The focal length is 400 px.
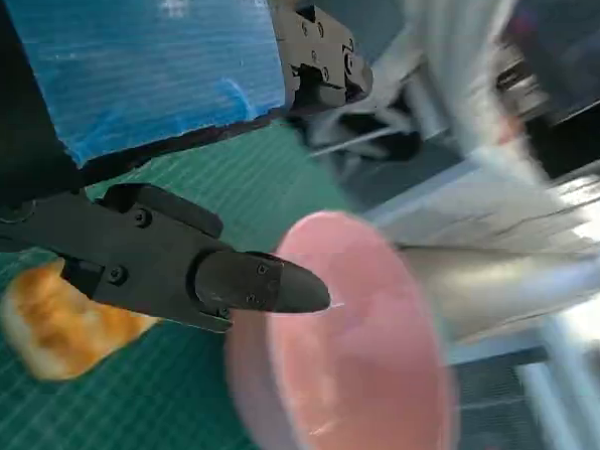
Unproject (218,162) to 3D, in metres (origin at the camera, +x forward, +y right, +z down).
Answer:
(0.376, -0.077, -0.060)

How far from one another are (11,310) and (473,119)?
893 mm

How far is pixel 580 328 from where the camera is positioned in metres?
0.93

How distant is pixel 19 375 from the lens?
198 millimetres

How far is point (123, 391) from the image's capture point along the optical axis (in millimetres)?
230

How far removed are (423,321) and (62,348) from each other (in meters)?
0.27

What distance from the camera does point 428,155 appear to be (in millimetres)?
1064

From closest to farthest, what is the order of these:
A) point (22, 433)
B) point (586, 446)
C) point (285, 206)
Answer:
point (22, 433)
point (285, 206)
point (586, 446)

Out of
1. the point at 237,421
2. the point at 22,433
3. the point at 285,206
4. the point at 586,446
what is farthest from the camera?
the point at 586,446

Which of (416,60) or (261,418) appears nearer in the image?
(261,418)

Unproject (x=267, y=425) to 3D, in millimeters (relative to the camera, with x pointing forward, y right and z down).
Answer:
(223, -19, 113)

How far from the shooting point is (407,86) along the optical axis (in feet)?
3.05

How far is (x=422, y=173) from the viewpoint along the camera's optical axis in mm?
1081

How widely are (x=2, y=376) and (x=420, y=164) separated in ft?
3.40

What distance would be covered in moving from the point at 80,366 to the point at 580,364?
106.2cm

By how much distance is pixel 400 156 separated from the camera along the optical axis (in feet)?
3.61

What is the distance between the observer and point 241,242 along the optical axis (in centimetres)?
35.3

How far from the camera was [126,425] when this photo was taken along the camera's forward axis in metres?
0.22

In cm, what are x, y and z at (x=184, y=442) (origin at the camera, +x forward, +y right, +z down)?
(24.4, -7.2, 13.6)

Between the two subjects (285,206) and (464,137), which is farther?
(464,137)

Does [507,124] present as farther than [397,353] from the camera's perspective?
Yes

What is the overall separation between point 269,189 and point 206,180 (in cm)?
8.0

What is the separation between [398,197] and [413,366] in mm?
837
